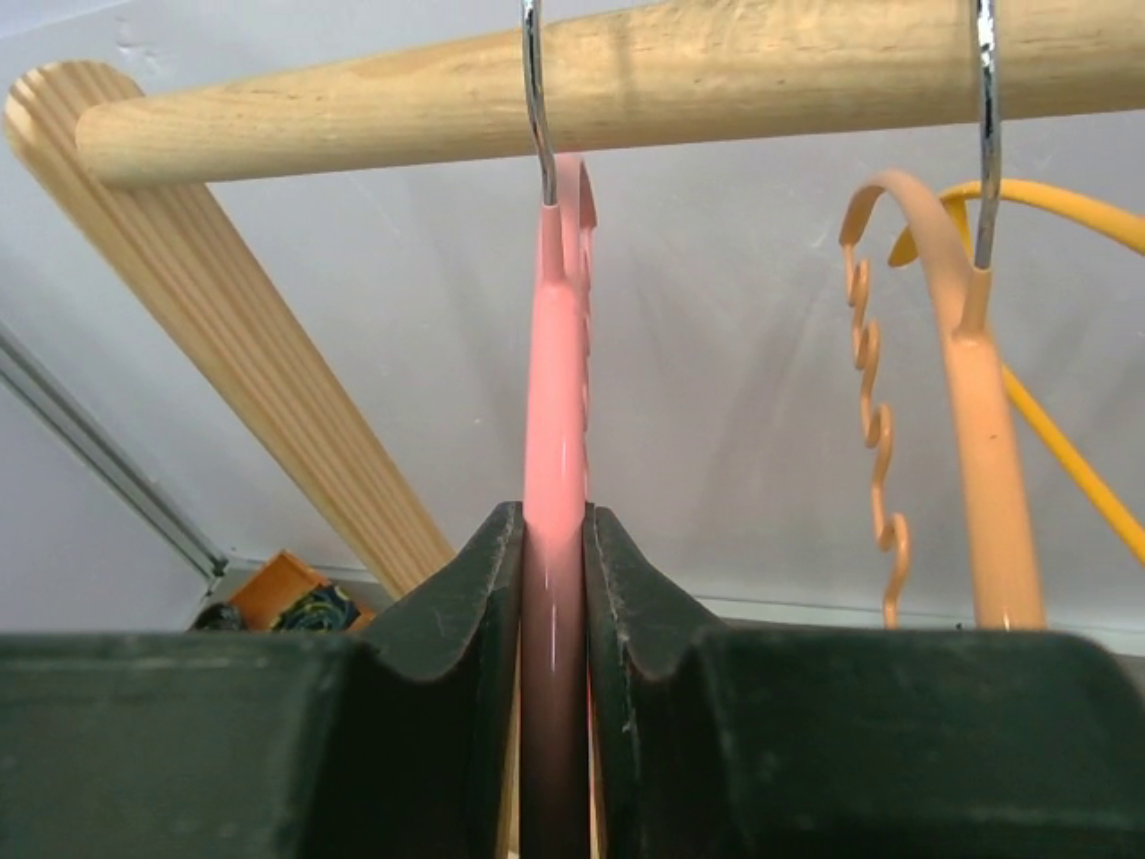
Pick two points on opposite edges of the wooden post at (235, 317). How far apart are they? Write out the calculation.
True span ~ 4.7 cm
Edge pixels: (189, 356), (273, 287)
Apparent span = sqrt((273 - 189)**2 + (356 - 287)**2) = 109 px
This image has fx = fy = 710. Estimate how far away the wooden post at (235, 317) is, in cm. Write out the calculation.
Distance from the camera = focal length * true span / apparent span = 710 * 4.7 / 109 = 30.6 cm
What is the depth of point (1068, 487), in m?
0.497
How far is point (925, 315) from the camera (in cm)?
43.2
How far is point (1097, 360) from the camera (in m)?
0.423
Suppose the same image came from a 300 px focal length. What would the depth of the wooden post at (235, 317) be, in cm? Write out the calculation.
Distance from the camera = focal length * true span / apparent span = 300 * 4.7 / 109 = 12.9 cm
